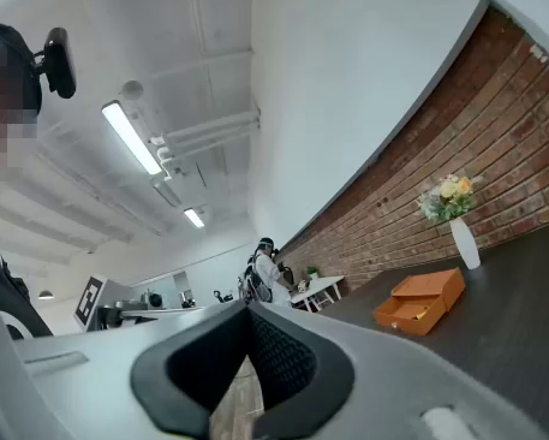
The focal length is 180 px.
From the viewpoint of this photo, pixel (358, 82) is 0.73 m away.
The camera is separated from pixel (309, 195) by 1.70 m.
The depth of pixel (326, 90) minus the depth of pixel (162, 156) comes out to -0.88 m.
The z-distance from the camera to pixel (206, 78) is 1.60 m.
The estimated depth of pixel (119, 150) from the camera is 1.91 m.
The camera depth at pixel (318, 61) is 0.87 m.
